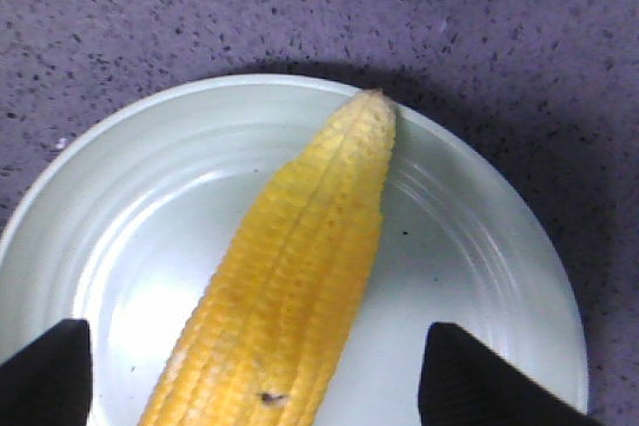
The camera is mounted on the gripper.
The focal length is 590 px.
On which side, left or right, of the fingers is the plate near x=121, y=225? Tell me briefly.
From what I can see, left.
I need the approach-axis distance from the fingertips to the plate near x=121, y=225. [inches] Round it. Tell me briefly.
4 in more.
